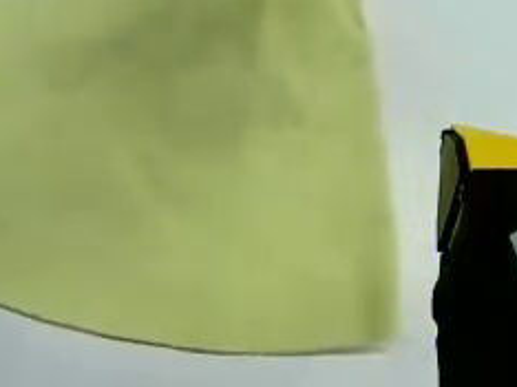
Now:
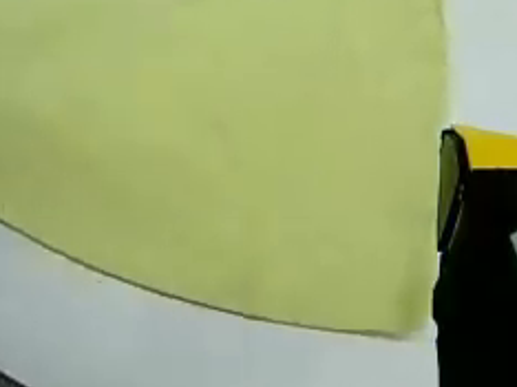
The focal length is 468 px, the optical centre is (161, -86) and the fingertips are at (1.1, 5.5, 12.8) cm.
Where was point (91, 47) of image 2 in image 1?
[17, 102]
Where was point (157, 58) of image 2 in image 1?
[83, 105]
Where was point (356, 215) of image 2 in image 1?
[296, 238]
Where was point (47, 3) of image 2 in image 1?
out of view
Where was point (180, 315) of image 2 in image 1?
[136, 356]
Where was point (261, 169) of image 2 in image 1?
[193, 202]
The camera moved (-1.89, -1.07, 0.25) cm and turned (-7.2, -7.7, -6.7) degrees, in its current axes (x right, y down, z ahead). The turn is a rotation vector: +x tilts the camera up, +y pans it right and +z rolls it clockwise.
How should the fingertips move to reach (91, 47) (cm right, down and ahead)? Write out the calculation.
Match in image 1: (17, 102)
Lens distortion: too large to triangulate
Depth by eye: about 27.3 cm
Right of the camera: about -4.3 cm
Down from the camera: about 8.0 cm
Offset = (right, down, depth) - fingertips = (-4.3, 8.0, 27.3) - (1.1, 5.5, 12.8) = (-5.4, 2.5, 14.5) cm
Would the fingertips close on that exact spot? no
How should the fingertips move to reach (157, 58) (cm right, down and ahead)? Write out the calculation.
Match in image 1: (83, 105)
Lens distortion: too large to triangulate
Depth by eye: about 25.7 cm
Right of the camera: about -0.2 cm
Down from the camera: about 8.2 cm
Offset = (right, down, depth) - fingertips = (-0.2, 8.2, 25.7) - (1.1, 5.5, 12.8) = (-1.3, 2.7, 12.9) cm
Would the fingertips close on that exact spot? no
